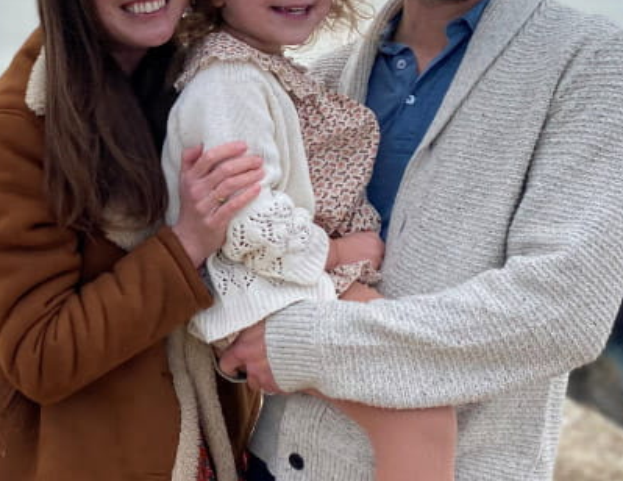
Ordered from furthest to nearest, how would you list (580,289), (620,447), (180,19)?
(620,447) → (180,19) → (580,289)

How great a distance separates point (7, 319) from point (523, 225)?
1222 mm

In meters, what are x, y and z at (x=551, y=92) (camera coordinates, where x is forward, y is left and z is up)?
(2.44, -0.56, 0.35)

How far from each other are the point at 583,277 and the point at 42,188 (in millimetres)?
1254

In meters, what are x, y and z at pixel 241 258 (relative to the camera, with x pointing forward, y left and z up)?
(2.49, 0.17, -0.04)

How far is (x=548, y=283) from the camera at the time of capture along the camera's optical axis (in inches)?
89.6

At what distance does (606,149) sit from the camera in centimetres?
234

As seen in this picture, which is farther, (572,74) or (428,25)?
(428,25)

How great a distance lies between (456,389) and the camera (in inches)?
91.0

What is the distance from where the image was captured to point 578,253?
2277 millimetres

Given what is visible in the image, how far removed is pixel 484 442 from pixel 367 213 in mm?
650

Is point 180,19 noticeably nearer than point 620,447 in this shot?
Yes

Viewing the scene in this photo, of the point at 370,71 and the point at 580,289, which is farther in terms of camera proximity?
the point at 370,71

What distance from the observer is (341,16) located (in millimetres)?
3097

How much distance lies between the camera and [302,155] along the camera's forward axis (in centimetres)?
262

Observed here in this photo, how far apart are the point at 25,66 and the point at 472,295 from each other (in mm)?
1243

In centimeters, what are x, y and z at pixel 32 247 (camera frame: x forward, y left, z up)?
(238, 66, -2)

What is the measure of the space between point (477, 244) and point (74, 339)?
0.97m

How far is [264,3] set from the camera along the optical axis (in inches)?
109

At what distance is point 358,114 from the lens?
9.02ft

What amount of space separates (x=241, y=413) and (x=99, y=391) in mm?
502

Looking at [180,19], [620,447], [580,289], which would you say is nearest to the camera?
[580,289]

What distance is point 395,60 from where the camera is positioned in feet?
9.56
